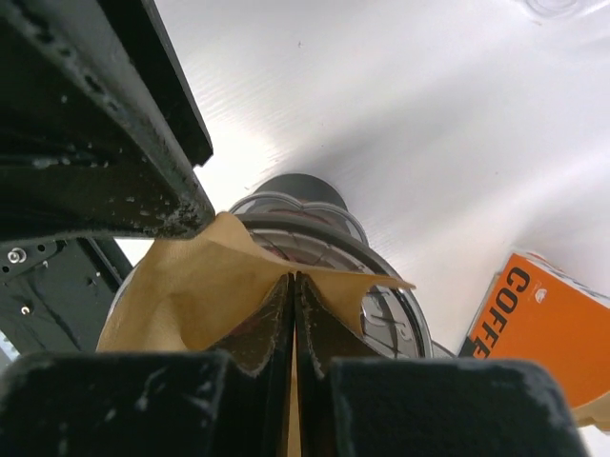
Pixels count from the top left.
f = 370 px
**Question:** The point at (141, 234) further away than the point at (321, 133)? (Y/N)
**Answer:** N

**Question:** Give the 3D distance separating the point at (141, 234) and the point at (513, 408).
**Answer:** That's roughly 7.8 centimeters.

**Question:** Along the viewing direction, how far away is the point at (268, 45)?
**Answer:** Looks like 28.5 centimeters.

